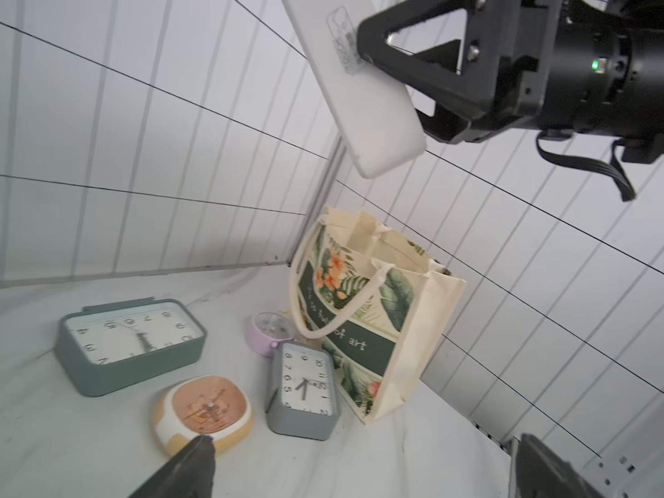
> Hey, how wide's the grey square clock near (301, 397)?
around 0.107 m
> If you measured straight from the grey square clock near (301, 397) to the canvas bag near (374, 295) with a ruler, what would you get?
around 0.177 m
